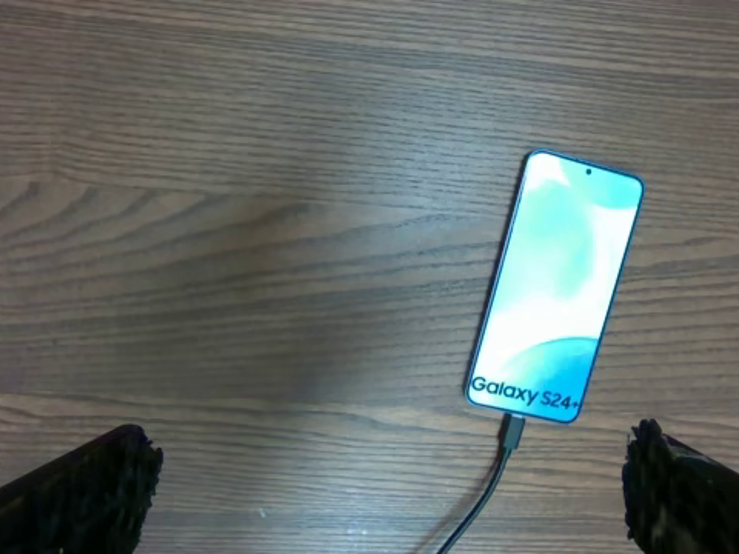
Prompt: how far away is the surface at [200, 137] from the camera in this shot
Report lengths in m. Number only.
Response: 0.287

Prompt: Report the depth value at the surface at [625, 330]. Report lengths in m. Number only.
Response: 0.311

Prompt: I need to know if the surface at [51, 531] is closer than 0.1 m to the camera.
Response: yes

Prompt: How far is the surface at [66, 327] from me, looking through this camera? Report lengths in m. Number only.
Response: 0.296

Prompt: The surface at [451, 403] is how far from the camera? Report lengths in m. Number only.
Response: 0.312

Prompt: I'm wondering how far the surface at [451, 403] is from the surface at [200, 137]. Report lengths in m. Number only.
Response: 0.217

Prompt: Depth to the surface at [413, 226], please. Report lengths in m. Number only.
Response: 0.298

